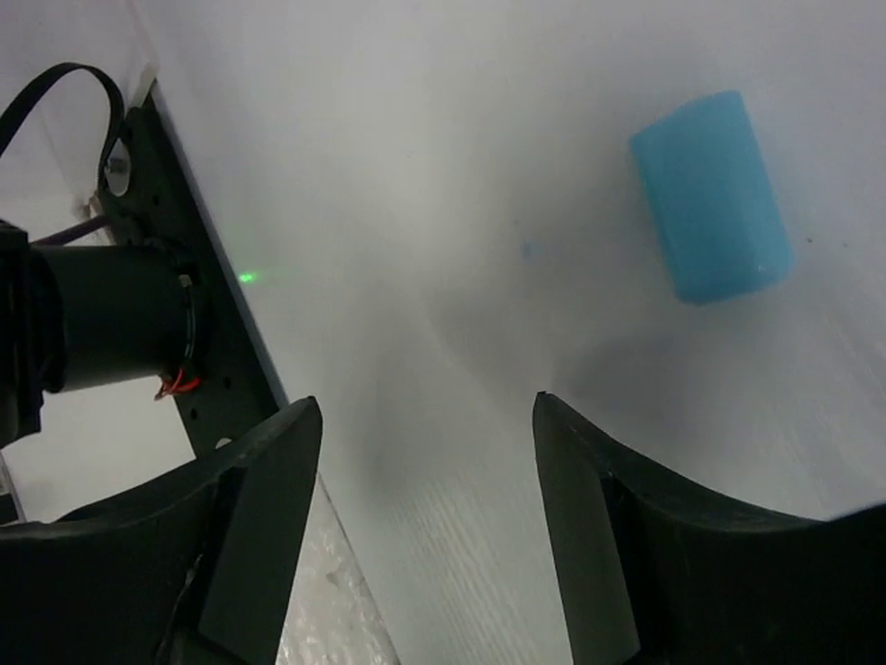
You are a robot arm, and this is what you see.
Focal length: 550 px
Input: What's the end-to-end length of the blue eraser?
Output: 42 millimeters
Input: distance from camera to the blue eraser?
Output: 115 millimeters
